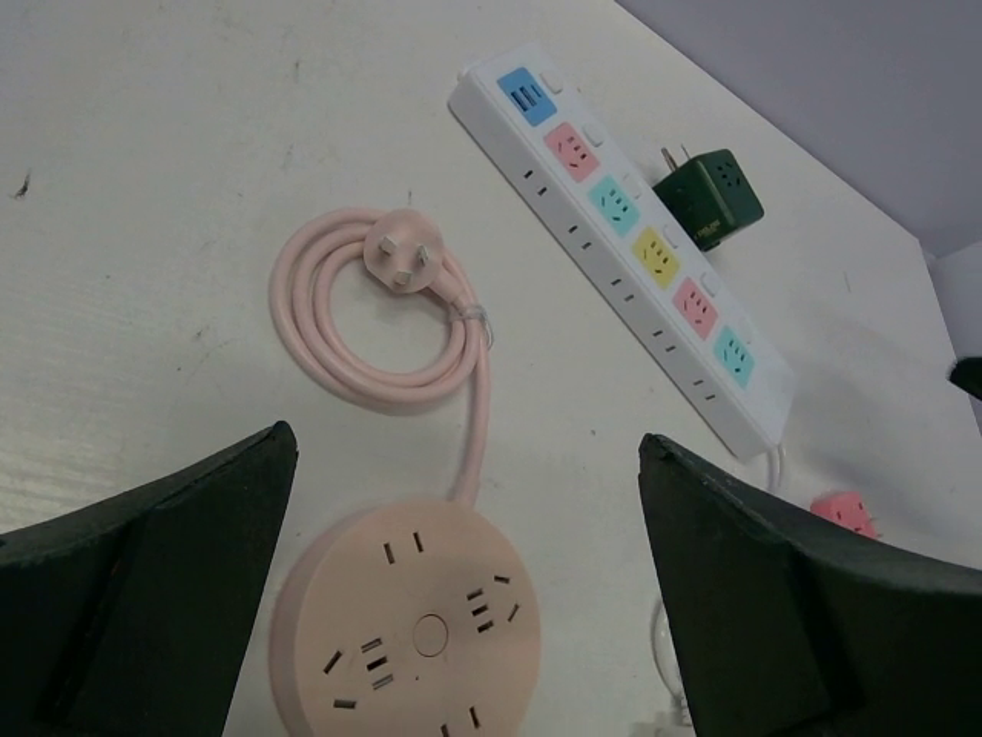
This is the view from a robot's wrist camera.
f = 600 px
The side of the image the dark green cube plug must move toward to reach the pink adapter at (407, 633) is the left.
In this shot, the vertical image direction of the pink adapter with respect to the dark green cube plug is down.
toward the dark green cube plug, the camera-relative depth direction for the pink adapter: farther
